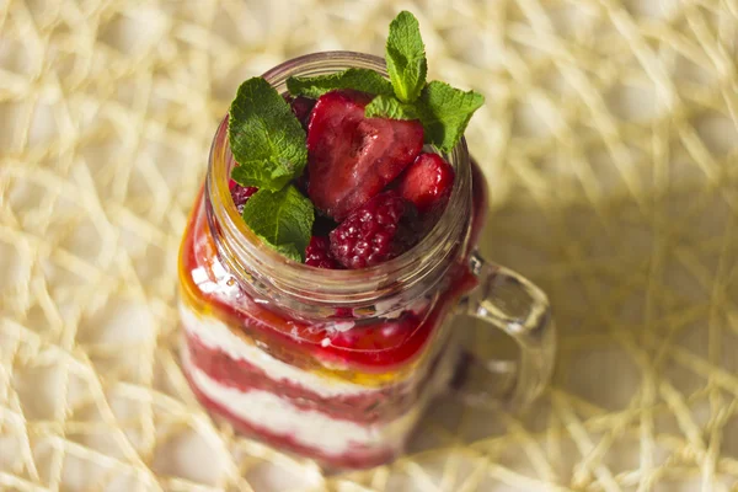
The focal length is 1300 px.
Q: How far does the red strawberry piece at (354, 151) lie from the point of view of this shot? Measure in meters. Round it.
A: 0.34
Q: Not the pixel distance, the real one: how far is the red strawberry piece at (354, 151) from the mint sprig at (402, 87)? Measure in meters. Round it.
A: 0.02
Q: Give me the depth of the layered dessert in jar at (331, 252). Measure in meters. Round it.
A: 0.33
Q: From this vantage point, how far off is the mint sprig at (402, 87)? Measure in meters. Round it.
A: 0.34
Q: Kindly provide the distance between the glass mason jar at (341, 321) and the raspberry at (368, 231). Measure in meters. Round it.
A: 0.03
